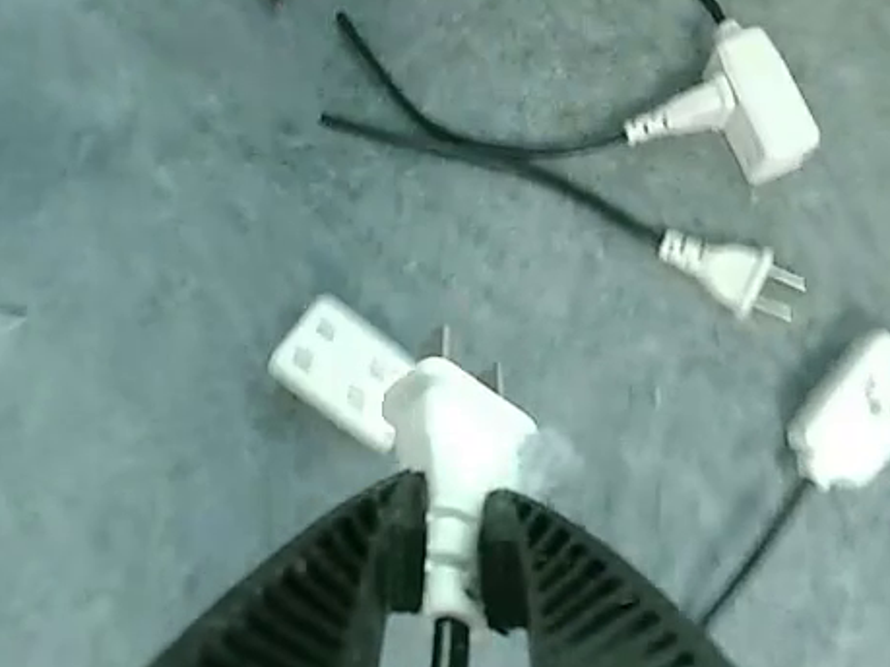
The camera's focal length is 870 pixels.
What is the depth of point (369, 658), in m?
0.100
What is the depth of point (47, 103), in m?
0.311
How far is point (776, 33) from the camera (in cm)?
33.8
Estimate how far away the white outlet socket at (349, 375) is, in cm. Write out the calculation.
Actual size ≈ 3.2 cm
Endpoints: (322, 413), (381, 333)
Size in the image = sqrt((381 - 322)^2 + (413 - 333)^2) = 99 px
Depth = focal length * actual size / size in the image = 870 * 3.2 / 99 = 28.1 cm
